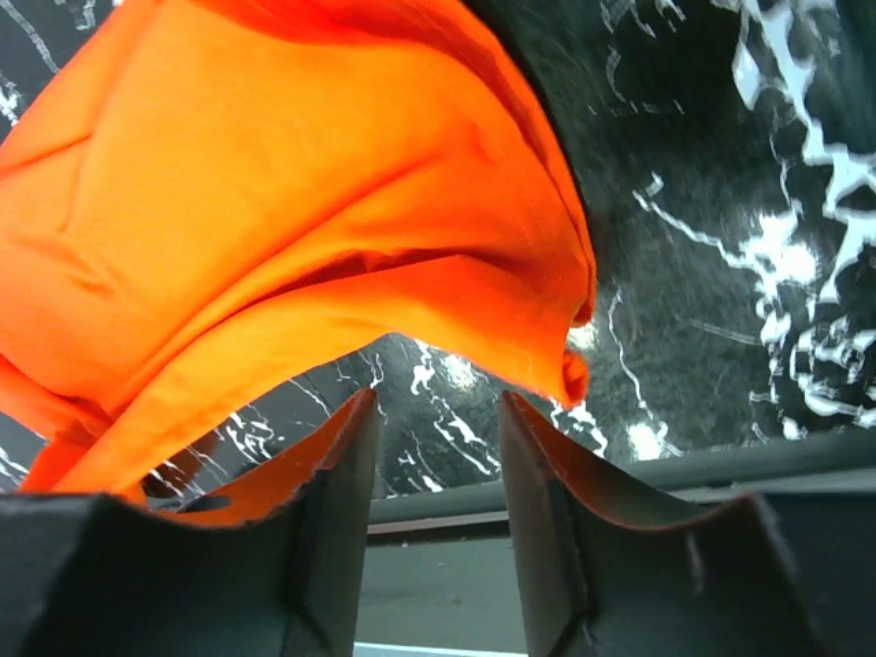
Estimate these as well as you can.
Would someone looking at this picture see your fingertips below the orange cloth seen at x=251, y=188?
yes
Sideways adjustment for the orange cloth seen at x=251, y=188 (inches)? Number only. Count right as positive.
-3.4
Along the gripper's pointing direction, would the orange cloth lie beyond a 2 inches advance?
yes
